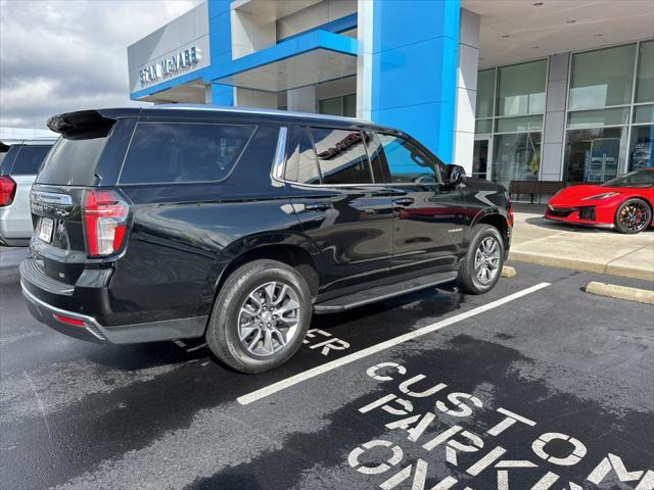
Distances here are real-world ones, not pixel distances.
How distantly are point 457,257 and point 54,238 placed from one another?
398 centimetres

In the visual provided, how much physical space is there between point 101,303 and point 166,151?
1089 mm

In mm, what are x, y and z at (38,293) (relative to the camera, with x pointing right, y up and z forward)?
(-2030, -341, 3262)

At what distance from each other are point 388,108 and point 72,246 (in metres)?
10.0

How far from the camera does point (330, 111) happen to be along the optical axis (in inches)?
962

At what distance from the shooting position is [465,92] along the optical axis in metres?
11.3

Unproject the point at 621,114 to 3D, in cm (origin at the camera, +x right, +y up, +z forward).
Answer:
(957, 423, 1506)

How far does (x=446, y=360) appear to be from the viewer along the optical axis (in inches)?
151

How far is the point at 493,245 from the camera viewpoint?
19.1ft

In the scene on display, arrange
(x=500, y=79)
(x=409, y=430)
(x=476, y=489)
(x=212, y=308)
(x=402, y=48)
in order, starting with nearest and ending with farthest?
(x=476, y=489) → (x=409, y=430) → (x=212, y=308) → (x=402, y=48) → (x=500, y=79)

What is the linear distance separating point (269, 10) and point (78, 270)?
609 inches

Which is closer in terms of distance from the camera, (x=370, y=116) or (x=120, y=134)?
(x=120, y=134)

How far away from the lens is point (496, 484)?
7.69ft

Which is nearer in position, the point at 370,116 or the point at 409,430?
the point at 409,430

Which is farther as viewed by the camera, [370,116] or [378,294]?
[370,116]

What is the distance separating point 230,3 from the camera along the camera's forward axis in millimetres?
16359

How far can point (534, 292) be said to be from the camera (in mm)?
5875

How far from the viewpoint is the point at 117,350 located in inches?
163

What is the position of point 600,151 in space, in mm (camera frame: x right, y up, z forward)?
(9149, 3129, 15523)

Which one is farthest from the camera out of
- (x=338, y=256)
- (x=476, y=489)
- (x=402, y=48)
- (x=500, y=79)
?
(x=500, y=79)

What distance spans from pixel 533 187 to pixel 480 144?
3.41 metres

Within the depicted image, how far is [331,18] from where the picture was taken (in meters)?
14.5

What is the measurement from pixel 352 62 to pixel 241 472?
12.7m
